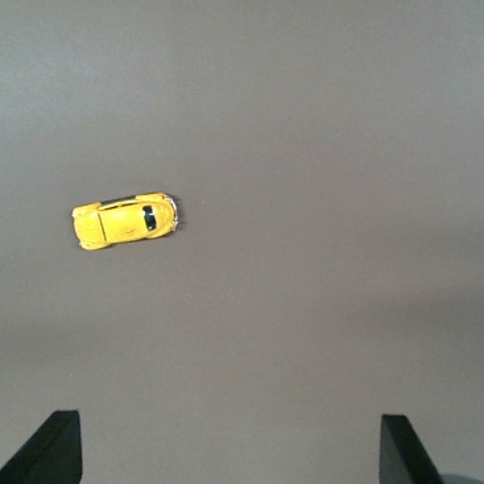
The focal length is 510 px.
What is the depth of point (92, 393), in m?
0.587
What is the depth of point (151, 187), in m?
0.538
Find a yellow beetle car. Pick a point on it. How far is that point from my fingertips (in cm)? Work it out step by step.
Where the fingertips would meet: at (234, 425), depth ≈ 16.4 cm
Yellow beetle car: at (147, 216), depth ≈ 50.8 cm
Forward = object depth − fingertip depth = 50.8 − 16.4 = 34.4 cm
Right of the fingertips ≈ -11.0 cm
Down from the fingertips ≈ -8.2 cm
Distance = √(forward² + right² + down²) = √(34.4² + (-11.0)² + (-8.2)²) = 37.0 cm
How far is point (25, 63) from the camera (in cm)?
51.0
